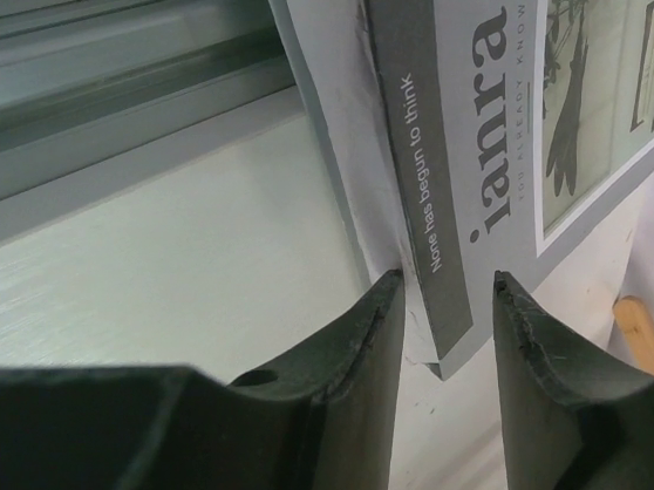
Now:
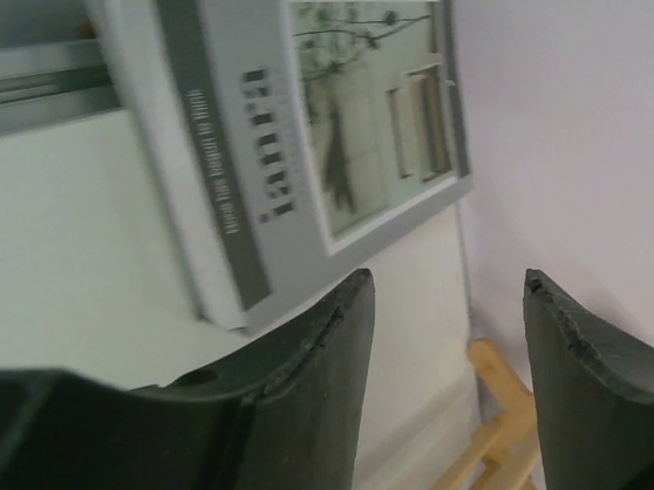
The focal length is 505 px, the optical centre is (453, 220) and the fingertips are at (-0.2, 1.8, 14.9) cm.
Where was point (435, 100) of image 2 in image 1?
out of view
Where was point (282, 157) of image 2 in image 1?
[505, 145]
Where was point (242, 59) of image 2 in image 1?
[478, 2]
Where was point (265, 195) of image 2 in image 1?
[481, 204]
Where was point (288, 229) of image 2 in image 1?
[499, 240]
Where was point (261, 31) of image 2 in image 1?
out of view
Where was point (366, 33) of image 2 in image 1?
out of view
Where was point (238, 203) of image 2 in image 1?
[447, 227]
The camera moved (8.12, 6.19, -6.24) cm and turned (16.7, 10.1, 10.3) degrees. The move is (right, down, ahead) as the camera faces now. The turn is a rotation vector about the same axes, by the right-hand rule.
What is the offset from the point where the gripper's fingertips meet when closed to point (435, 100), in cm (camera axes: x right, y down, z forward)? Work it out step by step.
Same point in image 1: out of view, so can't triangulate
Estimated depth ≈ 33.8 cm
Right of the camera = (x − centre x) × depth ÷ focal length = (435 − 453) × 33.8 ÷ 505 = -1.2 cm
Down from the camera = (y − centre y) × depth ÷ focal length = (100 − 220) × 33.8 ÷ 505 = -8.0 cm
From the fingertips = (right, down, depth) − fingertips = (-1.2, -8.0, 33.8) − (-0.2, 1.8, 14.9) = (-1.0, -9.8, 18.9) cm
Between the fingers? no
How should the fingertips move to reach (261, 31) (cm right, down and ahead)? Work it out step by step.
Same point in image 1: out of view, so can't triangulate
Estimated depth ≈ 21.3 cm
Right of the camera = (x − centre x) × depth ÷ focal length = (261 − 453) × 21.3 ÷ 505 = -8.1 cm
Down from the camera = (y − centre y) × depth ÷ focal length = (31 − 220) × 21.3 ÷ 505 = -8.0 cm
From the fingertips = (right, down, depth) − fingertips = (-8.1, -8.0, 21.3) − (-0.2, 1.8, 14.9) = (-7.9, -9.8, 6.4) cm
Between the fingers? no
